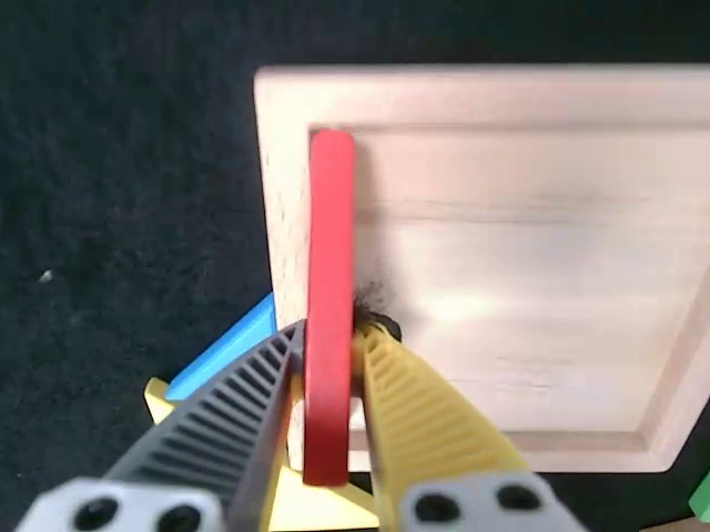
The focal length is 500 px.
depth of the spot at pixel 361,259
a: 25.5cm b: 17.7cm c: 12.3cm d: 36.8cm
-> c: 12.3cm
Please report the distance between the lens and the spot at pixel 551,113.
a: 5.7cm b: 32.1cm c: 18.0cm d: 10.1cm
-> d: 10.1cm
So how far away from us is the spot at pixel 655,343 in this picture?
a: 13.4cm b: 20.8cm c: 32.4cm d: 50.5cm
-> a: 13.4cm
